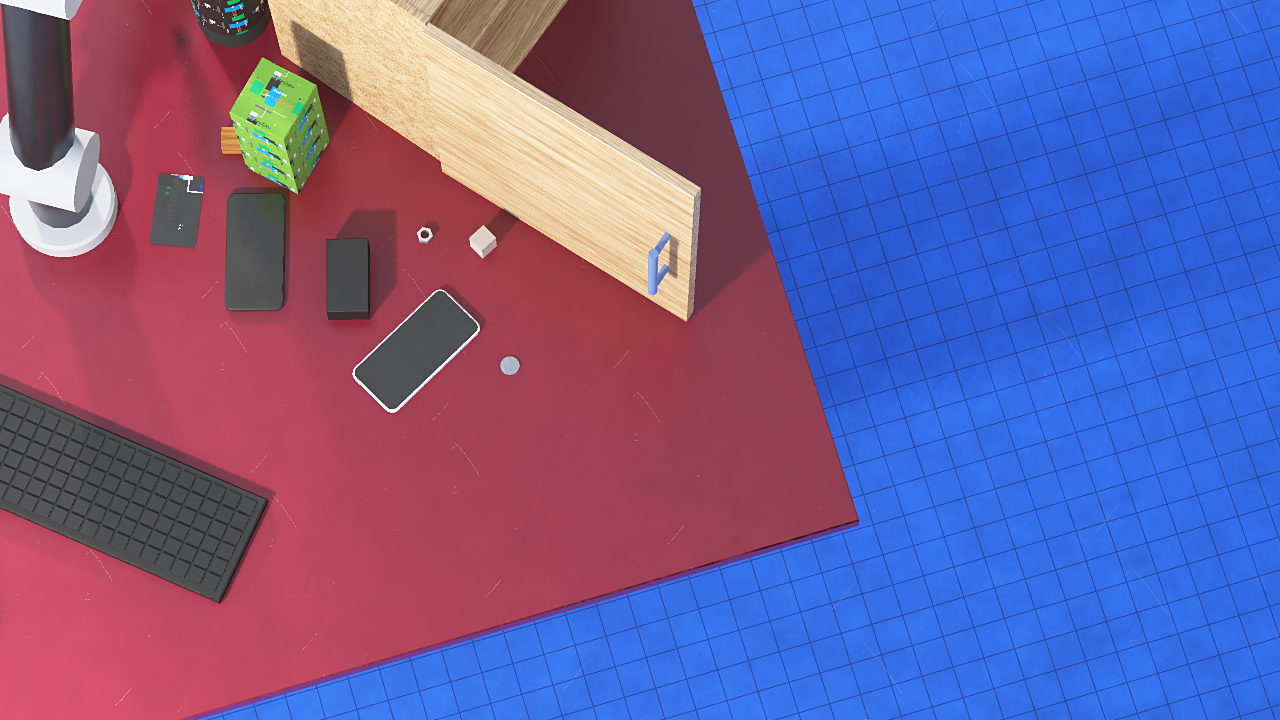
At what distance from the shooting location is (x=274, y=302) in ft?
14.26

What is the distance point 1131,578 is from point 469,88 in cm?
149.4

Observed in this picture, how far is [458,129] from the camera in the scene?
419.0 centimetres

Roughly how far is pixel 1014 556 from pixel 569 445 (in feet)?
3.30

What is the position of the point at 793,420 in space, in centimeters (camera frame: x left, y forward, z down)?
(-17.6, 432.2, 6.9)

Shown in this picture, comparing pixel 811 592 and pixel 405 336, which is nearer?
pixel 405 336

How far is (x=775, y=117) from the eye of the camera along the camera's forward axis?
17.293 feet

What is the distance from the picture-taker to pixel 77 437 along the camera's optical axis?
429.5 cm

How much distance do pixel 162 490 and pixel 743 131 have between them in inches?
50.71

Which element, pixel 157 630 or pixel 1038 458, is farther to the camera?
pixel 1038 458

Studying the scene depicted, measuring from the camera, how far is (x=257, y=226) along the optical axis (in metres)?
4.37

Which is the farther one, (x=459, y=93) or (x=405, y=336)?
(x=405, y=336)

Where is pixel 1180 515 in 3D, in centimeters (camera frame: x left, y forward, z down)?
(-73.4, 512.6, 21.1)

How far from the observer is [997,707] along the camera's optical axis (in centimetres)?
505.7

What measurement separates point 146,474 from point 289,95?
0.46m

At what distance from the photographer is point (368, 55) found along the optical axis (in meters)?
4.19

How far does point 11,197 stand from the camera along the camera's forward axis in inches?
171.34
